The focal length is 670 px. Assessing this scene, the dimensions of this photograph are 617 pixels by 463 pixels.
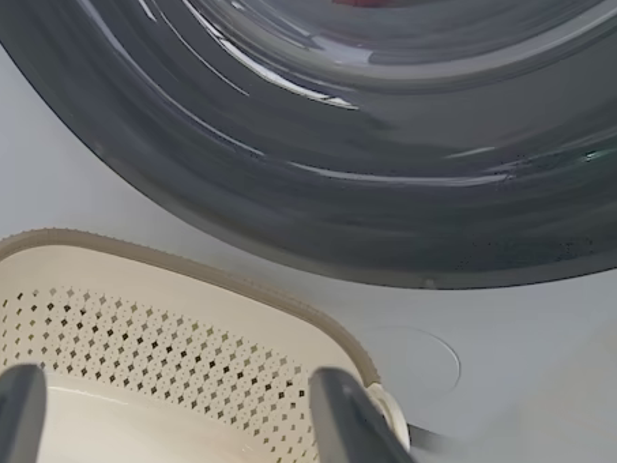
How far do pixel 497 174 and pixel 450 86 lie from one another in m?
0.054

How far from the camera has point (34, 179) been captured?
46.7 centimetres

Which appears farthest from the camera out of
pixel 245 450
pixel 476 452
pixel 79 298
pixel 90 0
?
pixel 476 452

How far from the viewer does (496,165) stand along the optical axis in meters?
0.388

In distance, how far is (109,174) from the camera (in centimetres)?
46.2

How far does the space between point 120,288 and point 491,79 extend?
0.279m

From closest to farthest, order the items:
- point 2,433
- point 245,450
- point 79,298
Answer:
point 2,433, point 79,298, point 245,450

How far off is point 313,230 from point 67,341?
0.247 meters

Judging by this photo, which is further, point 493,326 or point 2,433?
point 493,326

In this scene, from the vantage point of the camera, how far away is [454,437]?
669 mm

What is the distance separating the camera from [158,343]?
512 mm

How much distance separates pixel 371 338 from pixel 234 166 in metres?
0.222

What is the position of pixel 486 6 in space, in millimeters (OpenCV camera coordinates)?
(96, -123, 408)

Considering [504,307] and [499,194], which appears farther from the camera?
[504,307]

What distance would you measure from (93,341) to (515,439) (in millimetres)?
450

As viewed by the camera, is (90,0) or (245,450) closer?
(90,0)

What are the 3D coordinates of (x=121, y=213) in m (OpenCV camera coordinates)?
(-0.136, -0.014, 0.481)

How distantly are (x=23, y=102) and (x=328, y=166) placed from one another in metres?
0.206

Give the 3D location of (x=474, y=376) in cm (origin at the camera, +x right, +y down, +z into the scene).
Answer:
(13.5, 12.1, 56.5)

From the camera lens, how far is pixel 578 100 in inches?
14.71

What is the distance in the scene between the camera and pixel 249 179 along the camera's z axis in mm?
382

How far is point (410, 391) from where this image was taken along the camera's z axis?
1.909 feet

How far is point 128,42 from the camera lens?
1.213 ft
